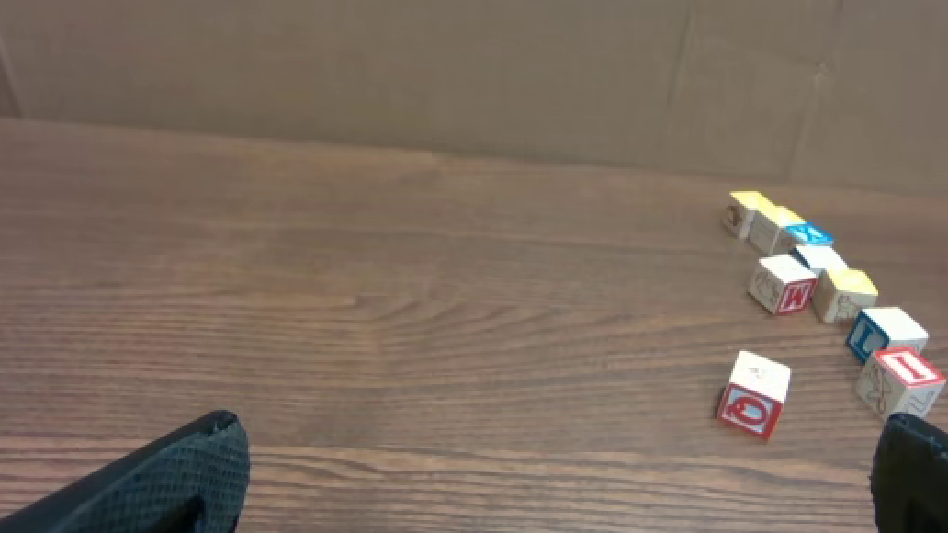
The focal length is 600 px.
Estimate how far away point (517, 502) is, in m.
0.272
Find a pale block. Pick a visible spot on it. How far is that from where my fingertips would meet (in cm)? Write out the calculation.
Where the fingertips would meet: at (545, 446), depth ≈ 9.5 cm
Pale block: at (783, 282), depth ≈ 41.2 cm
Ahead = object depth - fingertip depth = 41.2 - 9.5 = 31.7 cm
Right of the fingertips ≈ 16.2 cm
Down from the fingertips ≈ -0.1 cm
Distance = √(ahead² + right² + down²) = √(31.7² + 16.2² + (-0.1)²) = 35.6 cm
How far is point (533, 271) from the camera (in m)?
0.441
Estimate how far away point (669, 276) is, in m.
0.453
